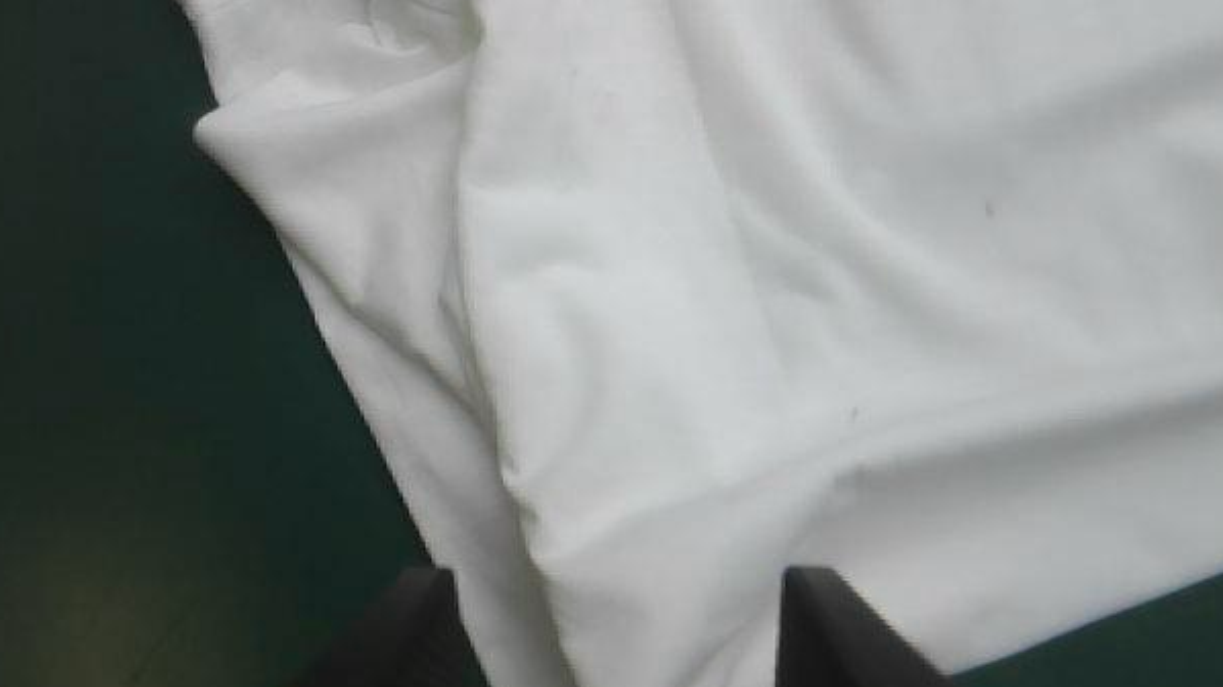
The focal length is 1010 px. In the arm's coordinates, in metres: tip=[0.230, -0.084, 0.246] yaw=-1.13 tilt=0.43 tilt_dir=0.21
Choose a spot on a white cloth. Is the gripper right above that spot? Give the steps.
White cloth: pixel (729, 258)
Spot straight below the gripper: (572, 529)
Gap right in the image ≈ 0.049 m
Gap up in the image ≈ 0.073 m
Image right, in the arm's axes = (cos(yaw), sin(yaw)) = (cos(-1.13), sin(-1.13)) = (0.427, -0.904)
Image up, in the arm's axes = (-sin(yaw), cos(yaw)) = (0.904, 0.427)
Move = gap right * image right + gap up * image up = 0.049 * (0.427, -0.904) + 0.073 * (0.904, 0.427) = (0.087, -0.013) m
Target = tip + move = (0.230, -0.084) + (0.087, -0.013) = (0.317, -0.097) m
Length of the move = sqrt(0.087^2 + (-0.013)^2) = 0.088 m
Lined up (within 0.02 m)? 0.088 >= 0.02, so no
